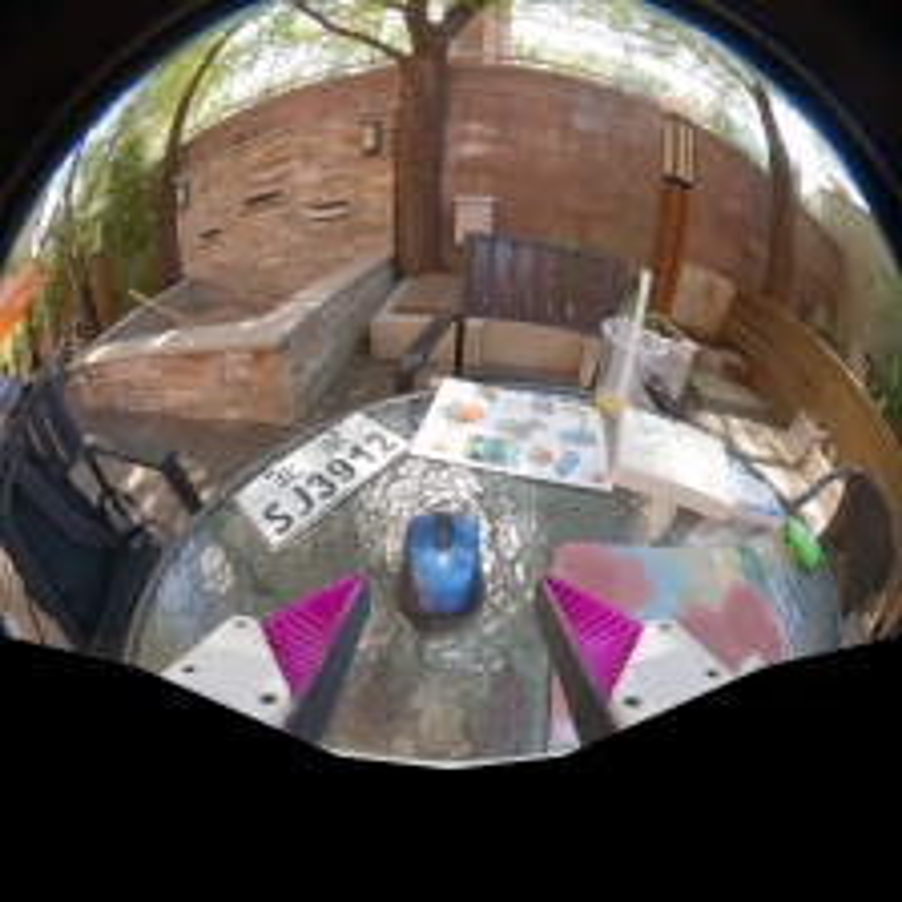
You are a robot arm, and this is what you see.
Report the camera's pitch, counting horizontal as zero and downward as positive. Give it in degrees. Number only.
41
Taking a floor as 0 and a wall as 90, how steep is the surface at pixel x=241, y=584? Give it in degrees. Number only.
0
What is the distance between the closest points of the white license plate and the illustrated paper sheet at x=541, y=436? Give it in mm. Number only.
9
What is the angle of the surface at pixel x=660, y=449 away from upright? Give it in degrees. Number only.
88
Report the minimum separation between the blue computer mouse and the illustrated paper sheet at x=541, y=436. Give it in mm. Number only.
86
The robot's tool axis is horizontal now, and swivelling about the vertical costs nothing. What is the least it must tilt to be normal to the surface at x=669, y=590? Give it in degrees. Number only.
89
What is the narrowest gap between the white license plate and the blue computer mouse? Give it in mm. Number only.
79
